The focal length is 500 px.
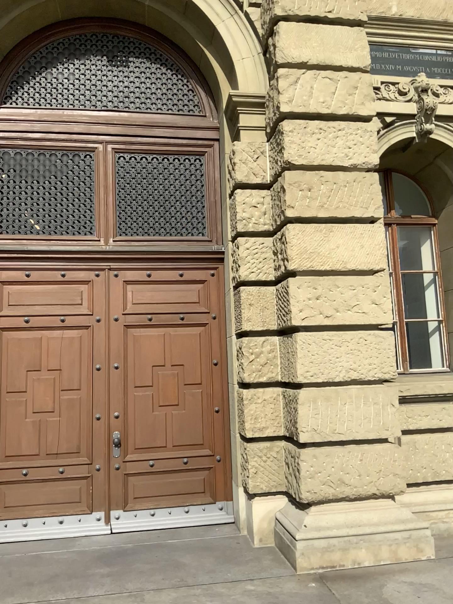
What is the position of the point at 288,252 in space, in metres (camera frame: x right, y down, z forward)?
(0.59, -0.41, 4.73)

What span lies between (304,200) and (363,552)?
3155mm

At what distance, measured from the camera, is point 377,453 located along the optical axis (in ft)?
14.6

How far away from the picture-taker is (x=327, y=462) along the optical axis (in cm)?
434

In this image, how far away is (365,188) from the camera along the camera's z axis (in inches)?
185

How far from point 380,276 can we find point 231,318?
1462mm

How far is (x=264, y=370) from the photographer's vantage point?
16.2 feet

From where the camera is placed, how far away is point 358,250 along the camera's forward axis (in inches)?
182

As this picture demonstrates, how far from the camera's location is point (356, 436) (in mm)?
4391

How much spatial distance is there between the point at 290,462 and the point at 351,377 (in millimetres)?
1024

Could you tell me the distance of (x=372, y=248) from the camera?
15.2ft

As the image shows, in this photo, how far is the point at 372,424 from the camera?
14.6ft

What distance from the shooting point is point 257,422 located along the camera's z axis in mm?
4957

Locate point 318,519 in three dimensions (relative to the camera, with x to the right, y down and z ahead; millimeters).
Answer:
(776, 1867, 4184)

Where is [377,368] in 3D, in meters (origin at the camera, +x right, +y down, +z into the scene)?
(1.37, 0.65, 4.52)
